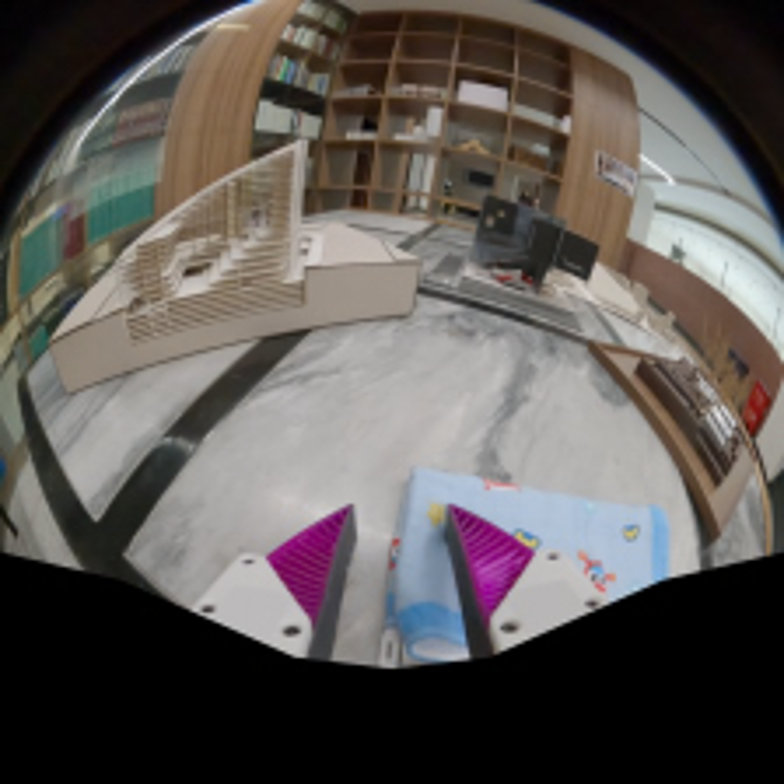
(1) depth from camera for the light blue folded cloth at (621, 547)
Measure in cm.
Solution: I'd estimate 16.7 cm.
